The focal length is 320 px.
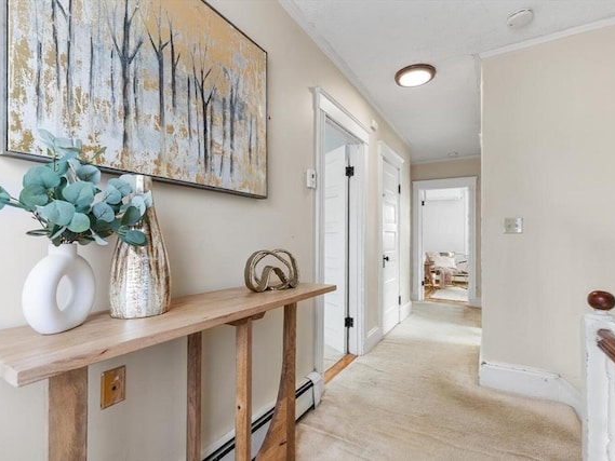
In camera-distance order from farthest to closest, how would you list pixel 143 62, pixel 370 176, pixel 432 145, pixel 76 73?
1. pixel 432 145
2. pixel 370 176
3. pixel 143 62
4. pixel 76 73

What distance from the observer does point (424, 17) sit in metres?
1.95

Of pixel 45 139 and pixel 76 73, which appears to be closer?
pixel 45 139

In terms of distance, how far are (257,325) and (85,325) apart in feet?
3.09

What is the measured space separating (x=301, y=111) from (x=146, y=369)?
5.20ft

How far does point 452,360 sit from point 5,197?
3.12 meters

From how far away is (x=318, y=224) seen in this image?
2133 mm

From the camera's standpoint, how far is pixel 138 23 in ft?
3.46

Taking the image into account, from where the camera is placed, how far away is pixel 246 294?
1.26 m

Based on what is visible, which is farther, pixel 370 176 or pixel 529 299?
pixel 370 176

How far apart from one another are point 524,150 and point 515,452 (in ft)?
6.15

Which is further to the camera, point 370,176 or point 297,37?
point 370,176

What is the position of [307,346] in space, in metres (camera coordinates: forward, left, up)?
(2.06, 0.00, -0.75)

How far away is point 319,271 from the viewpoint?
2.14 m

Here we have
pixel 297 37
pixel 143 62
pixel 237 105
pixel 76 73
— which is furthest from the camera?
pixel 297 37

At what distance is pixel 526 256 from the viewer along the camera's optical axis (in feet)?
7.30

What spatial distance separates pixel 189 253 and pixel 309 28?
5.42 feet

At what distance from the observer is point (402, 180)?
4416 millimetres

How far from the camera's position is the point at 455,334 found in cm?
359

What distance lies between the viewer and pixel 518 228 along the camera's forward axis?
7.40 feet

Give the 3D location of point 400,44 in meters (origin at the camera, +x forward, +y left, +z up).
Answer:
(2.23, -0.65, 1.31)

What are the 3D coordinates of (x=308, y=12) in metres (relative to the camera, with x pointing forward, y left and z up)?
(1.91, -0.01, 1.31)

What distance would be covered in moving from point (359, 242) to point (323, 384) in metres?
1.25
